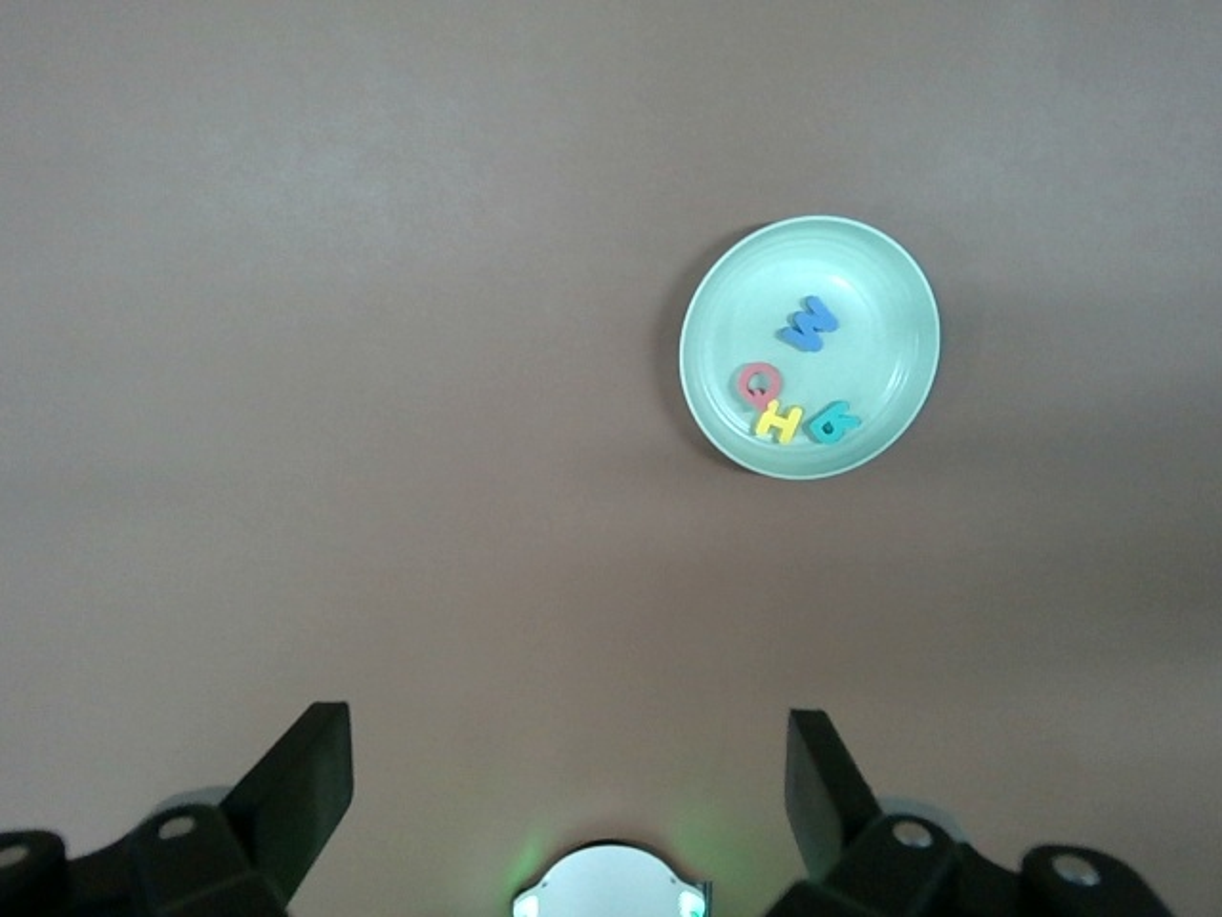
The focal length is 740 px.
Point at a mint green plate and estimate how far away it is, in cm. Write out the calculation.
Pixel: (854, 362)
Edges: (809, 216), (809, 478)
Size in the image = 478 - 216 = 262 px
Actual size: about 19.8 cm
Depth = focal length * actual size / size in the image = 740 * 19.8 / 262 = 55.9 cm
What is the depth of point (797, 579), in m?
0.641
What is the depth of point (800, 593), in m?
0.644
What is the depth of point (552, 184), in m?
0.541
